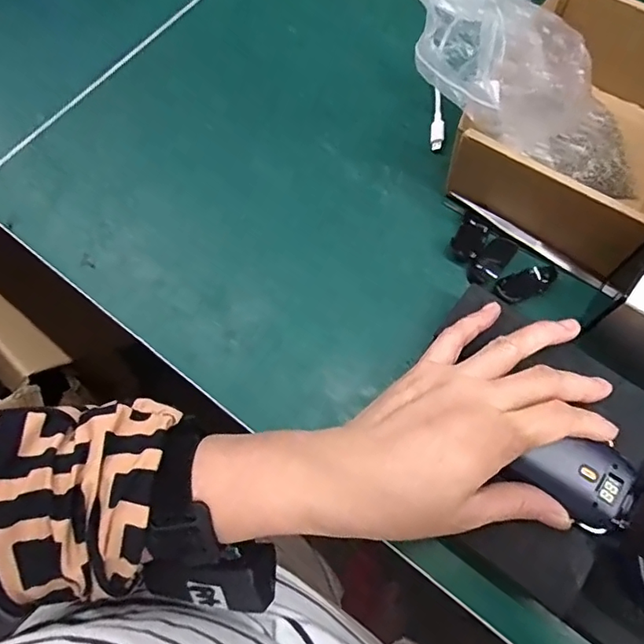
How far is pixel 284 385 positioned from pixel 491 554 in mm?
159

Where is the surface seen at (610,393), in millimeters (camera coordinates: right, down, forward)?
(163, 40, 293)

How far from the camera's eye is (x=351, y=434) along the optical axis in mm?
272

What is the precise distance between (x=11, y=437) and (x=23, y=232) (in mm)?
209

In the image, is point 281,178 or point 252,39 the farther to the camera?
point 252,39

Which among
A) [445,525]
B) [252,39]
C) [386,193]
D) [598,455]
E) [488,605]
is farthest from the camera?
[252,39]

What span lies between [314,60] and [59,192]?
0.242m

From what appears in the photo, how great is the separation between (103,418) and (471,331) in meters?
0.211

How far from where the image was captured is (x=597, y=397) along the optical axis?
29.1 centimetres

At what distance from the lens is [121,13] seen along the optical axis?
2.293 feet

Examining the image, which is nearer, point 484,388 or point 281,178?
point 484,388

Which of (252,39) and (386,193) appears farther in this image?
(252,39)

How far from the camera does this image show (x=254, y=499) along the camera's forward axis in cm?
25.6

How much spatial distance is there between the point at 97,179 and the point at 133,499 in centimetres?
25.9

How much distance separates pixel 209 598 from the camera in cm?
29.2

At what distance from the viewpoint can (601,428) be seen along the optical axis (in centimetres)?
27.4

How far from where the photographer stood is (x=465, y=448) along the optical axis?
0.812 ft

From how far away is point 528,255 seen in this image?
363 mm

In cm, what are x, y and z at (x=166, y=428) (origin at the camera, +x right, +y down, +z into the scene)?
(-8.3, 5.7, 27.9)

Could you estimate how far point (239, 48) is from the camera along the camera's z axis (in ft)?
1.482

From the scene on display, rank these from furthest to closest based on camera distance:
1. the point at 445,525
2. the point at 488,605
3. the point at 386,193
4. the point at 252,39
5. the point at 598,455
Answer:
the point at 252,39 → the point at 386,193 → the point at 488,605 → the point at 598,455 → the point at 445,525

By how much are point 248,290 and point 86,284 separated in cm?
12.7

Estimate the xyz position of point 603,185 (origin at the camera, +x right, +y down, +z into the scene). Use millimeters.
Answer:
(204, -99, 376)
